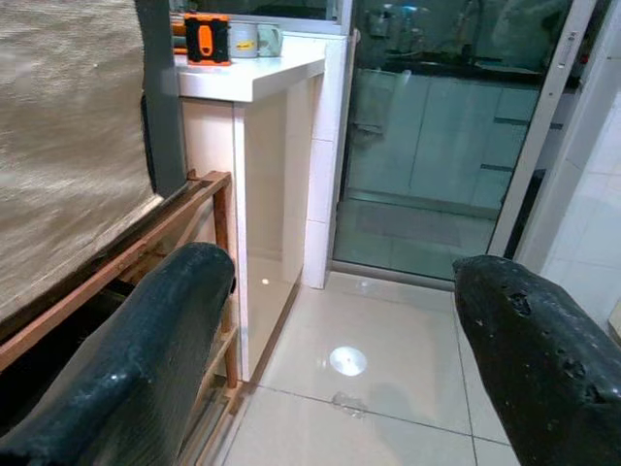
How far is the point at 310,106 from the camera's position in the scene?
103.7cm

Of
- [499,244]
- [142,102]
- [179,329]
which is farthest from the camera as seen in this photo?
[499,244]

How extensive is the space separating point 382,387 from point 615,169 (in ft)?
2.77

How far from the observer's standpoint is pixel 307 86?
97.8cm

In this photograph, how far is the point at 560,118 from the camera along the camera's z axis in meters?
1.09

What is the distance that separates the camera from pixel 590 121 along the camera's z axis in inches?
40.34

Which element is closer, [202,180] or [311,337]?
[202,180]

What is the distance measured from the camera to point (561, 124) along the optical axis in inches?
43.33

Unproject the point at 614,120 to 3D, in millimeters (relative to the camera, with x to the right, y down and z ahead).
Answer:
(768, -268, 988)

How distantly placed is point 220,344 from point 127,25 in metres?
0.61

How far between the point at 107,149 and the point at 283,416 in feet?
2.53

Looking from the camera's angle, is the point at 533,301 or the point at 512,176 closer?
the point at 533,301

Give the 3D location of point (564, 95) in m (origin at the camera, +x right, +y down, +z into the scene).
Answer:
(0.694, -0.359, 1.068)

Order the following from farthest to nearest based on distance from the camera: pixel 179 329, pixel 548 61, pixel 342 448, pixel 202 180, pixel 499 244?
pixel 499 244, pixel 548 61, pixel 342 448, pixel 202 180, pixel 179 329

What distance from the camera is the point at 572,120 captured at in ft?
3.52

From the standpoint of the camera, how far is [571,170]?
1.08 metres

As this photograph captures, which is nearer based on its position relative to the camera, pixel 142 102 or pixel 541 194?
pixel 142 102

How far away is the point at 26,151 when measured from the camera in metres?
0.32

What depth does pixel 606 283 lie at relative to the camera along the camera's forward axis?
3.883 ft

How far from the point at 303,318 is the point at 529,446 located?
116.8cm

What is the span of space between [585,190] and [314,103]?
0.78 meters

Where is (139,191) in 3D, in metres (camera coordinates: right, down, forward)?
(-0.202, -0.042, 0.463)

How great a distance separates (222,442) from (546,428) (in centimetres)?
95.9
